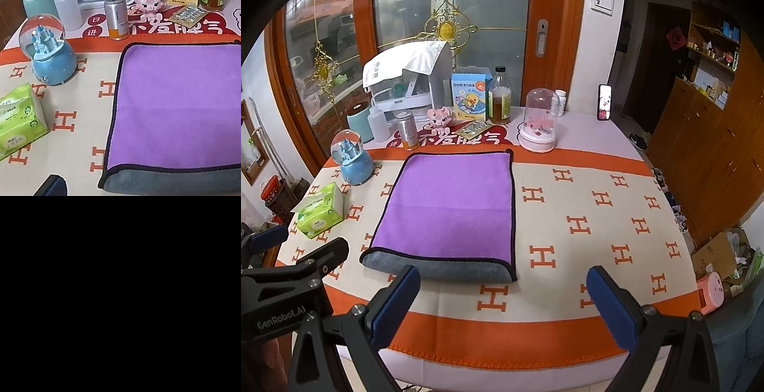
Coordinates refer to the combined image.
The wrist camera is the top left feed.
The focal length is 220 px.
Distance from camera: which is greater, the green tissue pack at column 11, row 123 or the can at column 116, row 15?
The can
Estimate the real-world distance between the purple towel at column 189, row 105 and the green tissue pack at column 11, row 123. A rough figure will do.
0.32m
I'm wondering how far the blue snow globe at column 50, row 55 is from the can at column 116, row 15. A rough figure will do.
0.18m
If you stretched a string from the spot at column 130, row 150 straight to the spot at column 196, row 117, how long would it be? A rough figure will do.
0.13m
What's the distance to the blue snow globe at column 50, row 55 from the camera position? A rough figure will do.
0.43m
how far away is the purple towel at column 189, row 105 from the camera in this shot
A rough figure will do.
0.39m
